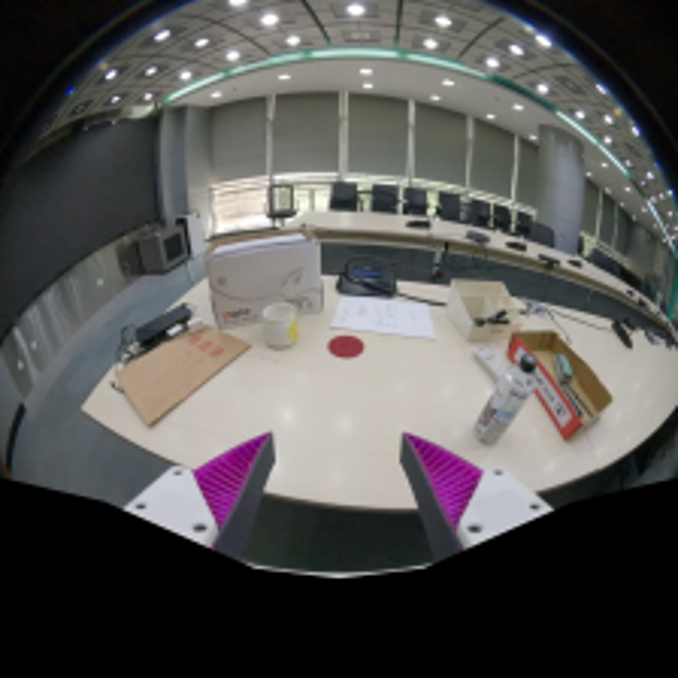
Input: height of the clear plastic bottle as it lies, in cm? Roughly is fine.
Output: As it sits, the clear plastic bottle is 18 cm tall.
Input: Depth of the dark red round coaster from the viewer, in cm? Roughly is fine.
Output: Relative to the camera, the dark red round coaster sits at a depth of 68 cm.
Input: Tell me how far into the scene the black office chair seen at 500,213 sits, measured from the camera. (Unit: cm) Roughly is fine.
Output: The black office chair seen at 500,213 has a depth from the camera of 464 cm.
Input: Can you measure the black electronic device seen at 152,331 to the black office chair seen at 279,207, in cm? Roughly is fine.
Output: A straight line from the black electronic device seen at 152,331 to the black office chair seen at 279,207 would be 466 cm long.
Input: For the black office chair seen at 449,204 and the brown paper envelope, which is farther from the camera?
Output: Between the black office chair seen at 449,204 and the brown paper envelope, the object deeper in the scene is the black office chair.
